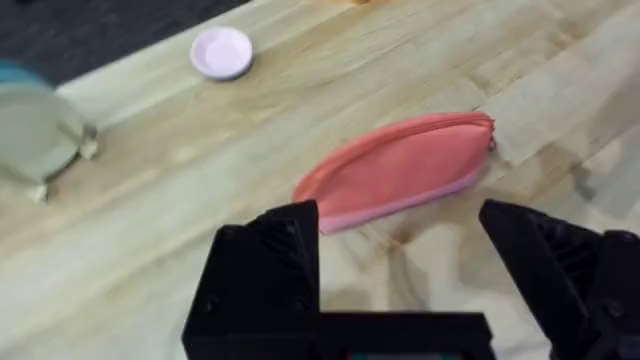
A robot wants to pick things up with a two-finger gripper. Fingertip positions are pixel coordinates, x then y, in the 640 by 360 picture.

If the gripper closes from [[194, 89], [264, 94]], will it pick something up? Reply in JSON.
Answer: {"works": false, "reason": "misses"}

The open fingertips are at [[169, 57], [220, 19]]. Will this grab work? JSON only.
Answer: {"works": false, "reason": "slips"}

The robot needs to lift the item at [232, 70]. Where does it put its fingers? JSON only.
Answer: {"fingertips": [[189, 65], [256, 50]]}

